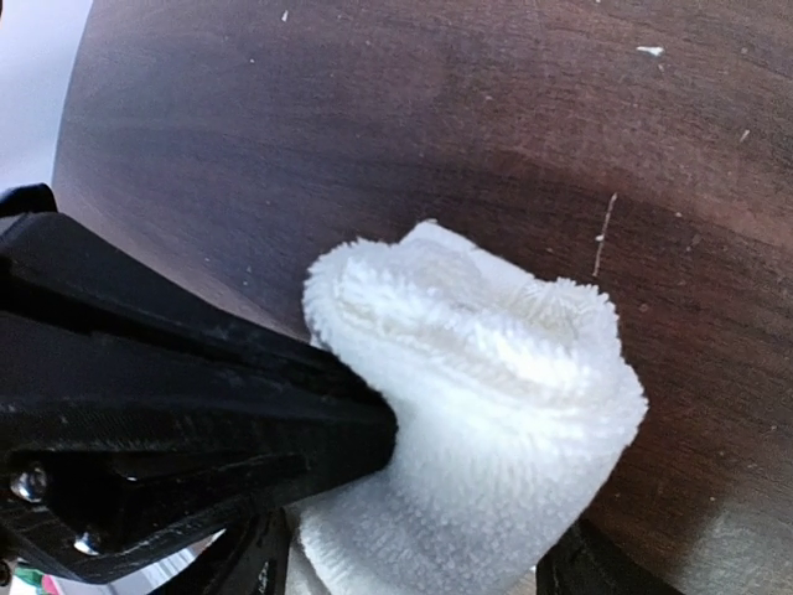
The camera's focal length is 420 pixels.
* **in-plane offset from the tool axis to the towel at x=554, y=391:** Right: 1.9 centimetres, up: 5.4 centimetres.
